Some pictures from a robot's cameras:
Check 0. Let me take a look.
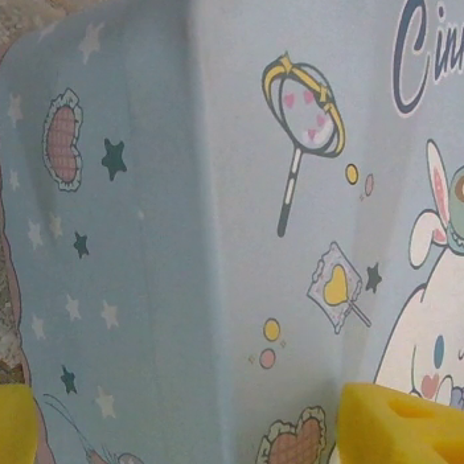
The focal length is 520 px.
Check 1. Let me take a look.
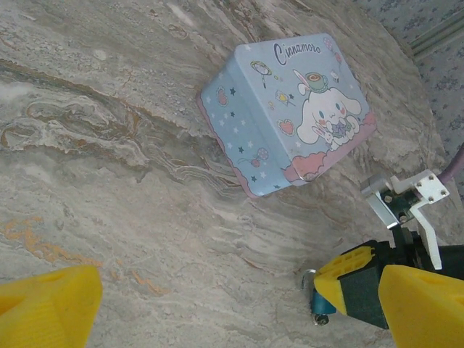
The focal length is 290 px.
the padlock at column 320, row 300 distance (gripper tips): 22.9cm
